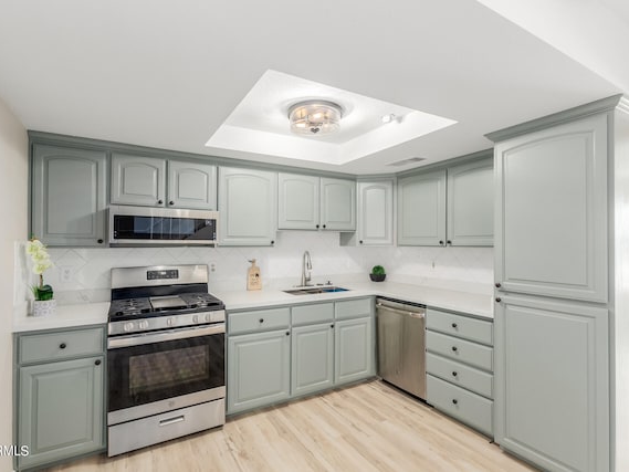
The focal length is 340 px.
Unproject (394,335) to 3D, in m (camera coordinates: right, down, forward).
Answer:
(0.75, 0.95, 3.28)

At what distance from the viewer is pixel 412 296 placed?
3163 millimetres

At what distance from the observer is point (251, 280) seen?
11.2 ft

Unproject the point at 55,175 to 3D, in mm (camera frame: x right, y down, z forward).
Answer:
(-1851, -434, 2400)

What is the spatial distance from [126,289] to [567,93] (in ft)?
10.6

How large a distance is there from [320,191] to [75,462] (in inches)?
114

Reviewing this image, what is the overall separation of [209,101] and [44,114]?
3.51ft

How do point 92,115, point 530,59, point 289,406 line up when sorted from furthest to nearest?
point 289,406 > point 92,115 > point 530,59

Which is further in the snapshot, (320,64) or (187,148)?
(187,148)

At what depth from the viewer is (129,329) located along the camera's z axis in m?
2.27

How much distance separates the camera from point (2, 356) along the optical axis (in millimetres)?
1816

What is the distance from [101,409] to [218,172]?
1960 mm

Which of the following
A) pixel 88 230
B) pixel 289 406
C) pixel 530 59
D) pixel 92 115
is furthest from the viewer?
pixel 289 406

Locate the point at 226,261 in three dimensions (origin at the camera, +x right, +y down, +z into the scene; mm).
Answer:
(-868, 250, 3330)

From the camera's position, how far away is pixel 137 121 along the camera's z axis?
216 centimetres

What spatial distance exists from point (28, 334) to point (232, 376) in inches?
54.4

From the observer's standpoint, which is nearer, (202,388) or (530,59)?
(530,59)

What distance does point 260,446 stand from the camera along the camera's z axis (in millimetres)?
2410

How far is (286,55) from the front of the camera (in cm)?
142

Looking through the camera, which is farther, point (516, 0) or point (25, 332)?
point (25, 332)

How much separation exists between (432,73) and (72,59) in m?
1.59

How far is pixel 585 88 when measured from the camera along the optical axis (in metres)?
1.75

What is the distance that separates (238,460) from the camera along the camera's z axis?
2252 millimetres
